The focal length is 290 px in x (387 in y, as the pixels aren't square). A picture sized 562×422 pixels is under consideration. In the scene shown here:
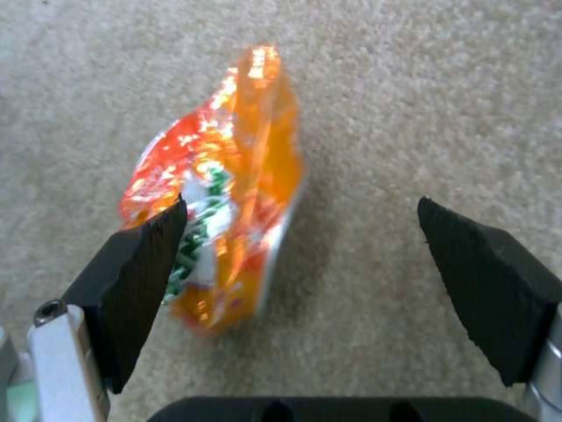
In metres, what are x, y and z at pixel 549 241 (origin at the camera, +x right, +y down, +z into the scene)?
(0.107, 0.009, 0.113)

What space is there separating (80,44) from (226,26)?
0.424 feet

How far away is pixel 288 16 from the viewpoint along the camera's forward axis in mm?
190

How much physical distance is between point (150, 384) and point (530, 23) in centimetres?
23.6

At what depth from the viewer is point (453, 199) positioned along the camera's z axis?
0.412ft

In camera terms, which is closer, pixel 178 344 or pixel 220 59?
pixel 178 344

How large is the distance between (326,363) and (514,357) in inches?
2.37

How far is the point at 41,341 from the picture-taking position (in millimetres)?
61

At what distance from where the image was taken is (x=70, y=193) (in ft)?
0.576

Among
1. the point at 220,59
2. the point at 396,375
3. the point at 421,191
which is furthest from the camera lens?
the point at 220,59

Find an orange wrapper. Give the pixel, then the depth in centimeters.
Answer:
[228, 194], 11.3 centimeters

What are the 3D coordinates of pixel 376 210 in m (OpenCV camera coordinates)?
(0.043, 0.000, 0.131)

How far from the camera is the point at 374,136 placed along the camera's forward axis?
0.476 feet

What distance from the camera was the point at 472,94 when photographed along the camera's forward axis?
0.143m

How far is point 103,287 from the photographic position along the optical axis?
0.073 metres

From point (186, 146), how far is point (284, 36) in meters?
0.097

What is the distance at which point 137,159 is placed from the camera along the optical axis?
17.4 centimetres

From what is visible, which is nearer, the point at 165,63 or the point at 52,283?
the point at 52,283
